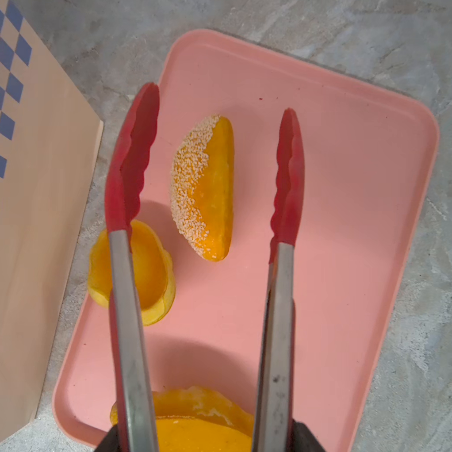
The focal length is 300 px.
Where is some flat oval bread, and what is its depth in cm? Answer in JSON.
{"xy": [197, 444], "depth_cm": 22.7}
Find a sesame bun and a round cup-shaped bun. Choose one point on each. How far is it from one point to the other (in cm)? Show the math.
Sesame bun: at (206, 186), depth ~ 22.8 cm
Round cup-shaped bun: at (153, 269), depth ~ 23.4 cm
Gap across the image ~ 7.2 cm
Depth gap = 23.4 - 22.8 = 0.6 cm
Straight-line distance = sqrt(gap across the image**2 + depth gap**2) = sqrt(7.2**2 + 0.6**2) = 7.2 cm
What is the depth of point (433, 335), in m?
0.28
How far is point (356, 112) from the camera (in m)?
0.29
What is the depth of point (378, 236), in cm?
28.2
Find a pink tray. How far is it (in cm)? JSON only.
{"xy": [348, 213], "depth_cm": 28.4}
